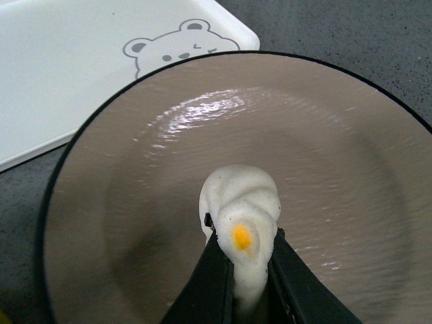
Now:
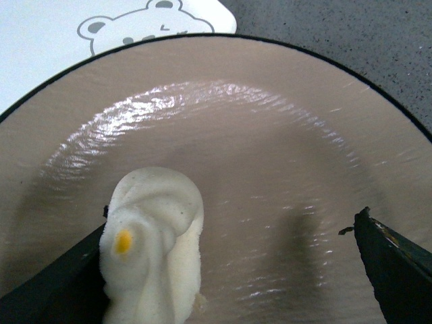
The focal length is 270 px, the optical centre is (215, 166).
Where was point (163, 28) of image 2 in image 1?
[195, 47]
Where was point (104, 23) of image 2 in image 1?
[145, 44]
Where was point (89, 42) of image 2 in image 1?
[134, 59]
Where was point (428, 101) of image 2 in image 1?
[428, 103]
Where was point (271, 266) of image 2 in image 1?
[306, 229]
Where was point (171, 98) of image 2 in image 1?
[216, 103]
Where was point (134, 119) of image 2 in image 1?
[187, 119]
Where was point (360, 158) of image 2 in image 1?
[372, 146]
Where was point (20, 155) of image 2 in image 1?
[106, 147]
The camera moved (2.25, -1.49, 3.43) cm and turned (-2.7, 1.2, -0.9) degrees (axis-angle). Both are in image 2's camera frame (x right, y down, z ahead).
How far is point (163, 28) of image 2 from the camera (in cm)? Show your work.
Match in image 1: (195, 47)
Lens distortion: small
With the camera's turn undone = (195, 47) rotated by (2.7, -1.2, 0.9) degrees = (191, 31)
Parallax in x = 191 - 163 = 28 px
Pixels from centre = 191 - 215 = -24 px
Depth = (focal length * move right - pixels from centre * move ahead) / parallax = (270 * 2.25 - (-24) * 3.43) / 28 = (607.5 - (-82.32)) / 28 = 689.82 / 28 = 24.6 cm
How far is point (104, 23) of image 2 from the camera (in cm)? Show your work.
Match in image 1: (145, 44)
Lens distortion: small
With the camera's turn undone = (145, 44) rotated by (2.7, -1.2, 0.9) degrees = (139, 26)
Parallax in x = 139 - 104 = 35 px
Pixels from centre = 139 - 215 = -76 px
Depth = (focal length * move right - pixels from centre * move ahead) / parallax = (270 * 2.25 - (-76) * 3.43) / 35 = (607.5 - (-260.68)) / 35 = 868.18 / 35 = 24.8 cm
